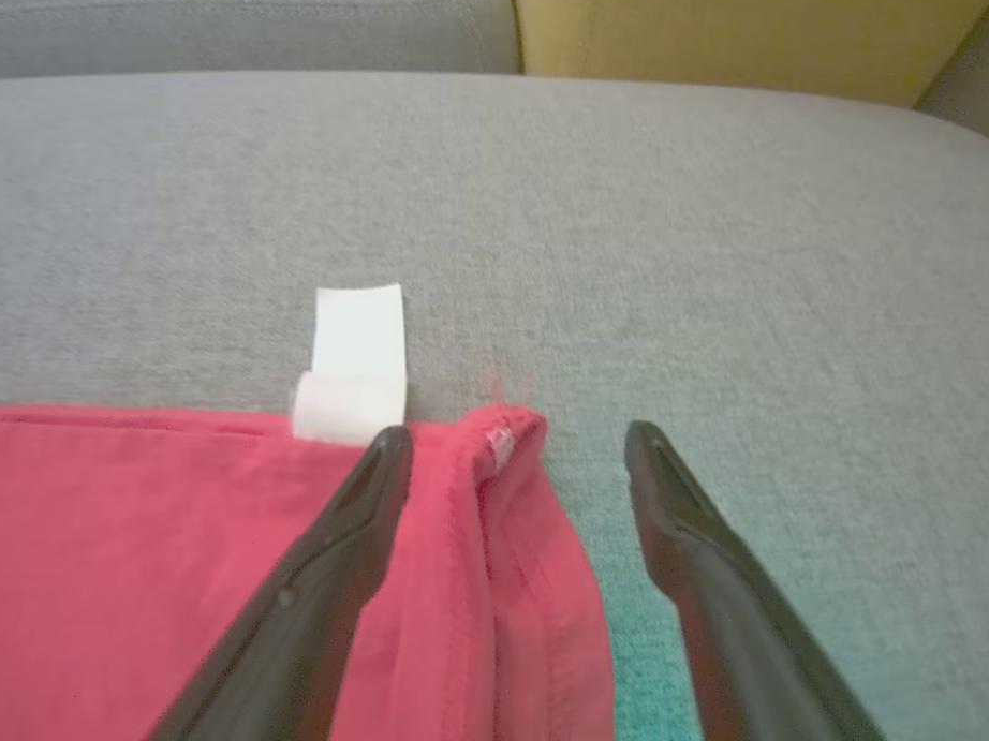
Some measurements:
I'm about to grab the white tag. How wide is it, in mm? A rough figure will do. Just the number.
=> 25
